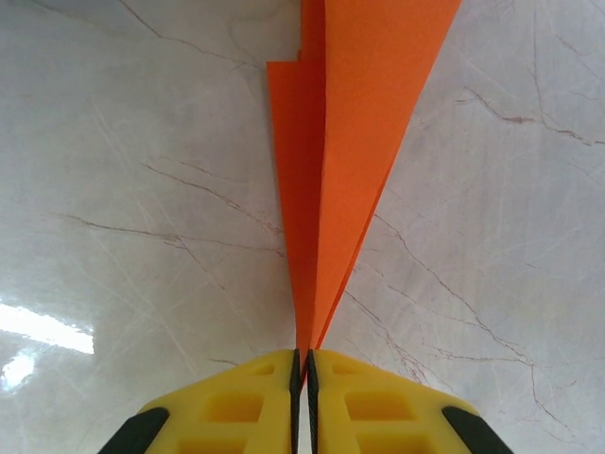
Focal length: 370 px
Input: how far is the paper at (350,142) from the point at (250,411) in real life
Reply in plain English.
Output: Straight-line distance, the point at (250,411) to the paper at (350,142): 7.2 cm.
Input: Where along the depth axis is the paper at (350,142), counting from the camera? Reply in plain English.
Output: The z-distance from the camera to the paper at (350,142) is 10.4 cm.
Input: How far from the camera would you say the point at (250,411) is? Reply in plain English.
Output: Along the camera's viewing axis, the point at (250,411) is 7.1 cm out.
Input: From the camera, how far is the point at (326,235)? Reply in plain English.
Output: The z-distance from the camera to the point at (326,235) is 10.4 cm.
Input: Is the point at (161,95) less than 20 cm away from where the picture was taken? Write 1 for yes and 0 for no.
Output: 1
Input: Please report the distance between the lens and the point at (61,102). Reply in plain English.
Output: In this image, the depth of the point at (61,102) is roughly 8.7 cm.
